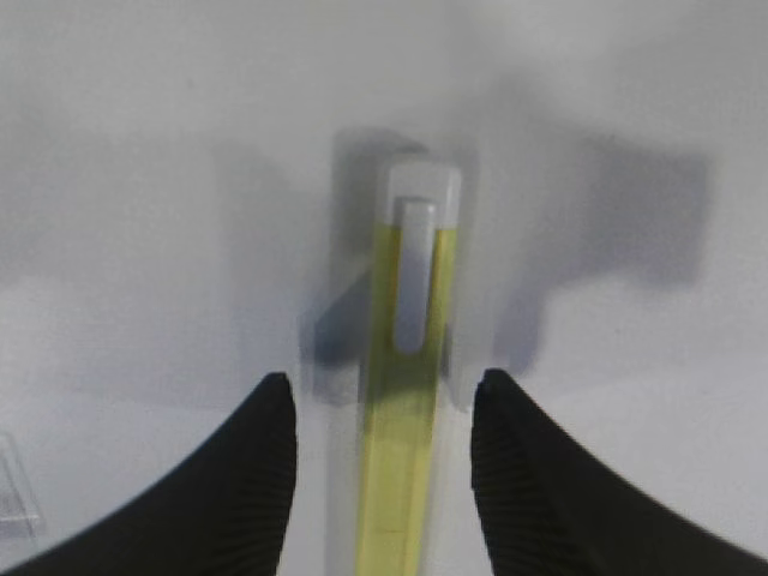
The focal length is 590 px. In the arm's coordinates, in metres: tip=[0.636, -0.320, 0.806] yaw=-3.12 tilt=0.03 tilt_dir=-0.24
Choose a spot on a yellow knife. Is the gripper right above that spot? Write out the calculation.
Yellow knife: pixel (402, 409)
Spot straight below the gripper: (380, 386)
Error right in the picture ≈ 0.004 m
Error up in the picture ≈ -0.006 m
Picture right, in the arm's axes = (cos(yaw), sin(yaw)) = (cos(-3.12), sin(-3.12)) = (-1.000, -0.022)
Picture up, in the arm's axes = (-sin(yaw), cos(yaw)) = (0.022, -1.000)
Move = error right × picture right + error up × picture up = 0.004 × (-1.000, -0.022) + (-0.006) × (0.022, -1.000) = (-0.004, 0.006) m
New position = tip + move = (0.636, -0.320) + (-0.004, 0.006) = (0.632, -0.314) m
Distance to move = √((-0.004)² + 0.006²) = 0.007 m
Lined up (within 0.02 m)? 0.007 < 0.02, so yes
